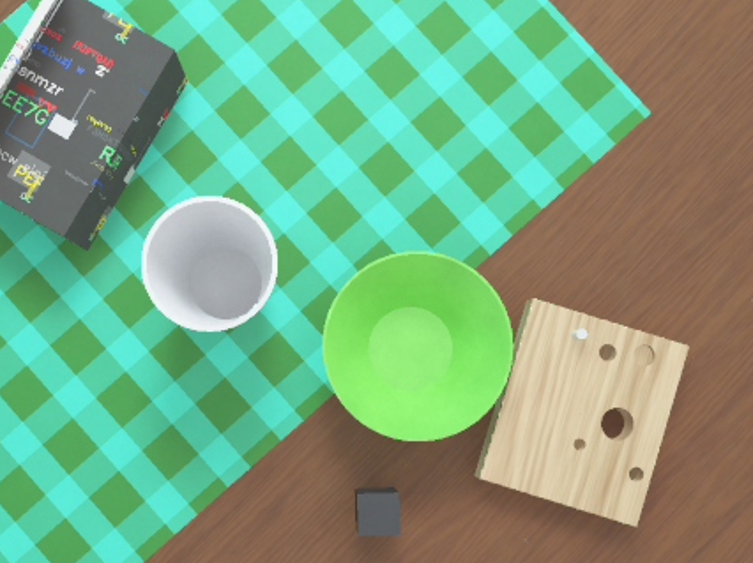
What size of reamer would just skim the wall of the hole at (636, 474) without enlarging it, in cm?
1.0 cm

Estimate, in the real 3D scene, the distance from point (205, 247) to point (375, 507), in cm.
20.9 cm

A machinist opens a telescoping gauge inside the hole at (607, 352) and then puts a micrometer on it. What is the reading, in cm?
1.2 cm

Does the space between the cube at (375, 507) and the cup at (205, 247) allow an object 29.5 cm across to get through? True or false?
False

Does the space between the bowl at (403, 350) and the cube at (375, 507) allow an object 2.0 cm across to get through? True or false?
True

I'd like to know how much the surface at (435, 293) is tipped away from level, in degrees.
50 degrees

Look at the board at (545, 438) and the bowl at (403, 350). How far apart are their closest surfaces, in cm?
2.3 cm

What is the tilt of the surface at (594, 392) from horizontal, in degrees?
0 degrees

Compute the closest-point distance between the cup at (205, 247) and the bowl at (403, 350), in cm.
4.0 cm

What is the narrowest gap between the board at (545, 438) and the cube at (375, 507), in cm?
5.6 cm

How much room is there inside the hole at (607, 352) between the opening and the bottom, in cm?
1.0 cm

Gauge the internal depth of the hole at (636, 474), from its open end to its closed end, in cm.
1.1 cm

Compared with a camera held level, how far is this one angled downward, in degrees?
81 degrees

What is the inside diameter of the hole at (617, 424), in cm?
2.2 cm

